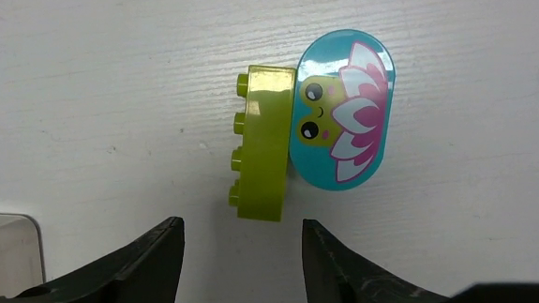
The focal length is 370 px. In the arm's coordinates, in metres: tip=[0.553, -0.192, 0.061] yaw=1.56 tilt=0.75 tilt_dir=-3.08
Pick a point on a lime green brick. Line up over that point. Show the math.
Lime green brick: pixel (262, 143)
Going straight down, the gripper lands at: (243, 221)
Offset right in the image ~ 0.009 m
Offset up in the image ~ 0.034 m
Image right, in the arm's axes = (cos(yaw), sin(yaw)) = (cos(1.56), sin(1.56)) = (0.011, 1.000)
Image up, in the arm's axes = (-sin(yaw), cos(yaw)) = (-1.000, 0.011)
Move = offset right * image right + offset up * image up = 0.009 * (0.011, 1.000) + 0.034 * (-1.000, 0.011) = (-0.034, 0.009) m
Goal = tip + move = (0.553, -0.192) + (-0.034, 0.009) = (0.519, -0.183) m
Distance to move = sqrt((-0.034)**2 + 0.009**2) = 0.035 m
Lined up before moving (within 0.02 m)? 0.035 >= 0.02, so no
